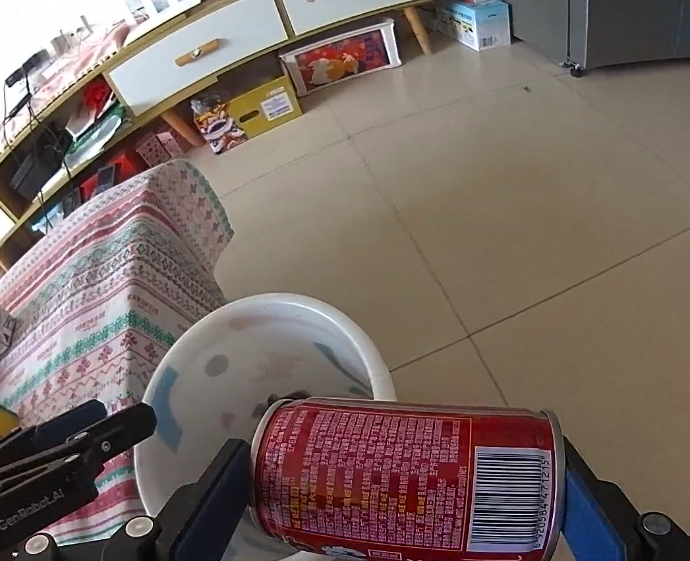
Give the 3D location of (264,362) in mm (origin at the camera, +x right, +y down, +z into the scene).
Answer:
(-69, 68, 334)

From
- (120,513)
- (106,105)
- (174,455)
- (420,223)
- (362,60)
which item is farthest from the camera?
(362,60)

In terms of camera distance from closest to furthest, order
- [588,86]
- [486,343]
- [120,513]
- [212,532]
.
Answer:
1. [212,532]
2. [120,513]
3. [486,343]
4. [588,86]

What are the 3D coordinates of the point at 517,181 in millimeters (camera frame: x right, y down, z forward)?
(320, -197, 711)

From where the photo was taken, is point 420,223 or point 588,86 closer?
point 420,223

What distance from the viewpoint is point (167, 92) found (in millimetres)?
971

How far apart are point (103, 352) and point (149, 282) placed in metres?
0.088

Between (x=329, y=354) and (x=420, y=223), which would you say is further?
(x=420, y=223)

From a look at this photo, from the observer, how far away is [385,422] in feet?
0.334

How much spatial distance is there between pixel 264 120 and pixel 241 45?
232 mm

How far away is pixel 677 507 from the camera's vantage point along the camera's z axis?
32.4 cm

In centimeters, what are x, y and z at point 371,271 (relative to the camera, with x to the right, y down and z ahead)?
(4.4, -1.5, 68.0)

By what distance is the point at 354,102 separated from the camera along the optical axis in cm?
104.8

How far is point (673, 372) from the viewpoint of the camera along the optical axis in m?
0.426

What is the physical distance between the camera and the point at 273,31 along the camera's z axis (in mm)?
944

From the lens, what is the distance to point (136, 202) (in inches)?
17.31

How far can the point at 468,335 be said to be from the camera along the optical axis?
0.559 meters

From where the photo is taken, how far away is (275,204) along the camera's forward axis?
0.867m

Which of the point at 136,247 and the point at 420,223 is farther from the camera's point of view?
the point at 420,223

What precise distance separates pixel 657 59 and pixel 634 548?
1.380 metres

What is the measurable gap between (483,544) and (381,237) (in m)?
0.656

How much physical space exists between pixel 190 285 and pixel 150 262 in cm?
6.8

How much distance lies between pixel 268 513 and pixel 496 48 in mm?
1372
